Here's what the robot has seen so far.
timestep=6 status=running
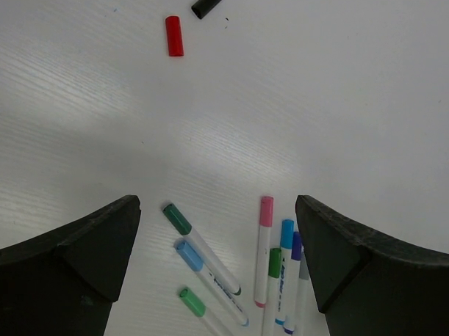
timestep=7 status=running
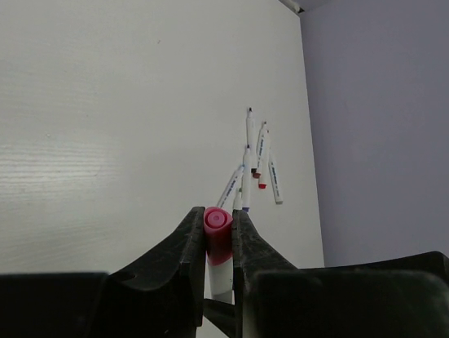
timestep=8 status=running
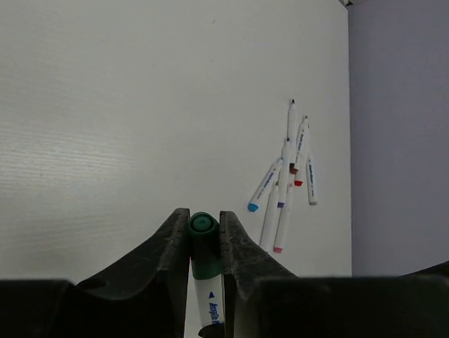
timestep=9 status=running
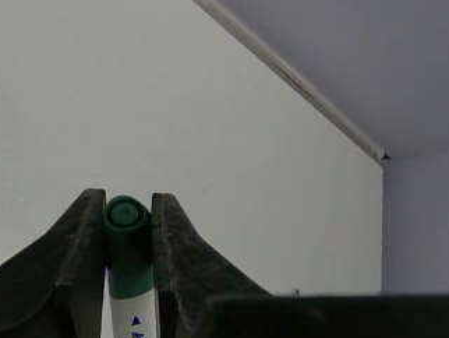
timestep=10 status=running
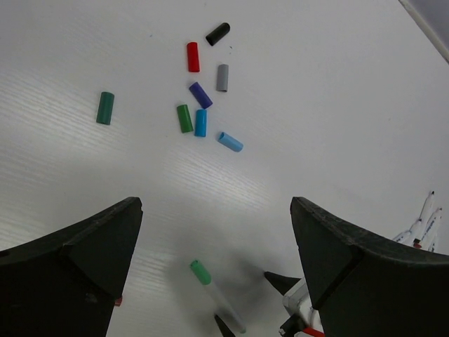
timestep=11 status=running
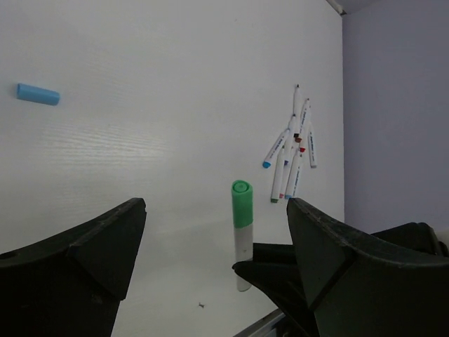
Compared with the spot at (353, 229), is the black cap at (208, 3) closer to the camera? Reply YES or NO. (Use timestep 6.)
NO
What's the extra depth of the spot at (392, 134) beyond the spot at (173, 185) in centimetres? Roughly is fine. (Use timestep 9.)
40
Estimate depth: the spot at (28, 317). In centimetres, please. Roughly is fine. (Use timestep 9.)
6
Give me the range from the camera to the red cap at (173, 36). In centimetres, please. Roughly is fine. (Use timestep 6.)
24
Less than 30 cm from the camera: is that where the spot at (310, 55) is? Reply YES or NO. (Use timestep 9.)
NO
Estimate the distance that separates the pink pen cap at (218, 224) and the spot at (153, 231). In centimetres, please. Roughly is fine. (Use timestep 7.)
26
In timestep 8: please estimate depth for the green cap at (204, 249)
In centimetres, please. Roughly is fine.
13
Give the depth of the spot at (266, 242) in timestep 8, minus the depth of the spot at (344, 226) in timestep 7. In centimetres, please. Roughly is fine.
-26
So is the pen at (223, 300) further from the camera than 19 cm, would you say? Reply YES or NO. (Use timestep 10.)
YES
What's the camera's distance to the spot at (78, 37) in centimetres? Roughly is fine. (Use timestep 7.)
32
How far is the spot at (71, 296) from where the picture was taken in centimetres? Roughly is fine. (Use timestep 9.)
8
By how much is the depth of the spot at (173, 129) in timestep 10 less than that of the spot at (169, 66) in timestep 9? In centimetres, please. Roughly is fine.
23
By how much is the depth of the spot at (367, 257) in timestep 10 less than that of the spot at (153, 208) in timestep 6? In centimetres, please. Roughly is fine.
19
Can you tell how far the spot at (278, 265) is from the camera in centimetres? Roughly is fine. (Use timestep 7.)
8
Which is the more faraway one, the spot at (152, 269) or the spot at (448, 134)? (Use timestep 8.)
spot at (448, 134)
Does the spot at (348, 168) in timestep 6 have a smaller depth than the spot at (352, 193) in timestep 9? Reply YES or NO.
YES
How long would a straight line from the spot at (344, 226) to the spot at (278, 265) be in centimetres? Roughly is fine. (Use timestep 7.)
74
